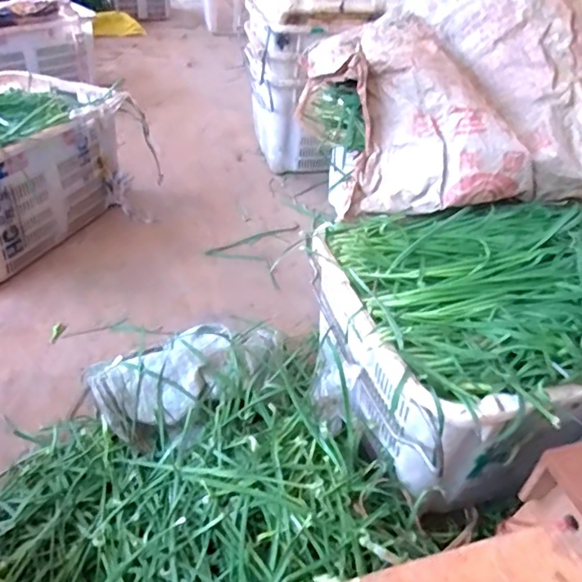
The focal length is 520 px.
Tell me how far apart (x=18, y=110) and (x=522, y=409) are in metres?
1.336

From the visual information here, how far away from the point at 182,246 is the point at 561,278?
948 mm

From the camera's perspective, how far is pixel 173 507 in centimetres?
77.0

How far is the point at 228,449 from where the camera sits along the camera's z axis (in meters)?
0.805

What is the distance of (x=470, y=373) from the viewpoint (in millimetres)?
710

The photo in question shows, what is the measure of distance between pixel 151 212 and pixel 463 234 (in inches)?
36.62

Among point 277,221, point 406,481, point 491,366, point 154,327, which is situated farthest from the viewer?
point 277,221

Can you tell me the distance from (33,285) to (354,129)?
84.6cm

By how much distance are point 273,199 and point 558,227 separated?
912 mm

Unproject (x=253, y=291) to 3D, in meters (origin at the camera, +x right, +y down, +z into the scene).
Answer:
(-0.094, 0.001, 1.300)

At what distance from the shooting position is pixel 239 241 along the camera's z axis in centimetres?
145.3

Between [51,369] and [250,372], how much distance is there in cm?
48.6

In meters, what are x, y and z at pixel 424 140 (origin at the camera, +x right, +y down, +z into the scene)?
(0.243, -0.276, 0.963)

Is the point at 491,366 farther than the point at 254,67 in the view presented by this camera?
No

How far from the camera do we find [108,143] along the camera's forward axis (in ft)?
4.430

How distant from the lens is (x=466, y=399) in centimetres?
68.4

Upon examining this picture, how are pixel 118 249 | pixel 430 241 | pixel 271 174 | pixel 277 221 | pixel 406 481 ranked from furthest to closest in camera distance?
pixel 271 174, pixel 277 221, pixel 118 249, pixel 430 241, pixel 406 481

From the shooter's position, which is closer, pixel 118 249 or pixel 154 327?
pixel 154 327

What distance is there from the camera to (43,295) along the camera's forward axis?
1244 millimetres

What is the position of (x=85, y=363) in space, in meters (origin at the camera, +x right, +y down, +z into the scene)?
(-0.440, 0.155, 1.110)

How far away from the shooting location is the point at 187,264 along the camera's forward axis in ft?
4.477

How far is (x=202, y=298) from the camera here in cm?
127.0

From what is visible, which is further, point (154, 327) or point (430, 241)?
point (154, 327)
